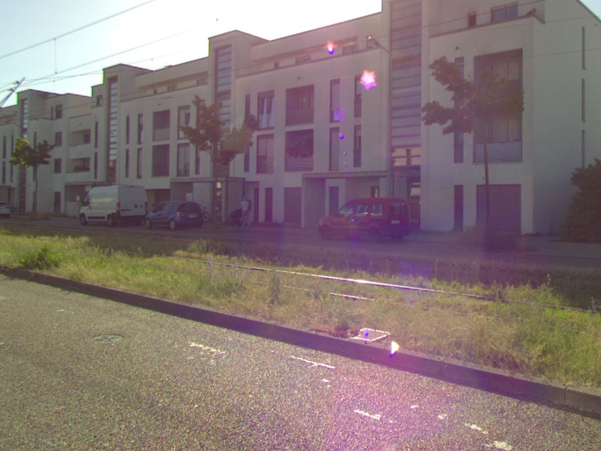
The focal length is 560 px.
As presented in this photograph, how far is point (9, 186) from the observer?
65533mm

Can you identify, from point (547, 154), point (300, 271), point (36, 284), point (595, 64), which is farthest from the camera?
point (595, 64)

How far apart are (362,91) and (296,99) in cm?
642

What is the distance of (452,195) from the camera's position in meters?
27.5

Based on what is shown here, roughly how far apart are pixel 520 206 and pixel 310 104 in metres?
16.0

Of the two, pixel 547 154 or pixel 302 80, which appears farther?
pixel 302 80

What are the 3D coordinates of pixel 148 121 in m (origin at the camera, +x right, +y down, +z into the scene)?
(-12.44, -8.31, 46.76)

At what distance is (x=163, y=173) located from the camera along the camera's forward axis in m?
45.6

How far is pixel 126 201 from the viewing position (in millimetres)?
35130

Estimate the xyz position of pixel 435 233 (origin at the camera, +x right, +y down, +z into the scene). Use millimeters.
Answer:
(6846, 366, 28041)

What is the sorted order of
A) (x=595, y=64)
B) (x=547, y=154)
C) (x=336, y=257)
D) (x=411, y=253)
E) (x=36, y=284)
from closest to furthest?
(x=36, y=284) < (x=336, y=257) < (x=411, y=253) < (x=547, y=154) < (x=595, y=64)

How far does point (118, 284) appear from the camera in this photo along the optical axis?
8795 mm

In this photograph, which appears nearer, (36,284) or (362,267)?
(36,284)

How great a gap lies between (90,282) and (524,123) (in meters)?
21.3

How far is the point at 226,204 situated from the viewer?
1381 inches

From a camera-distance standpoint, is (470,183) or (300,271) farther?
(470,183)

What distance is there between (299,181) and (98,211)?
41.5 feet

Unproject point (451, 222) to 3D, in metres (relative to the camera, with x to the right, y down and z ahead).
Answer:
(7.59, -0.14, 27.55)

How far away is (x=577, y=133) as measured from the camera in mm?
29095

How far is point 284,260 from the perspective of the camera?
14138 mm

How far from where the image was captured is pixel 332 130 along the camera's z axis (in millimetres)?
33007

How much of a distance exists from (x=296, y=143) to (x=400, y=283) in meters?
25.0

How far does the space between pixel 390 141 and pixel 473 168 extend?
548 cm
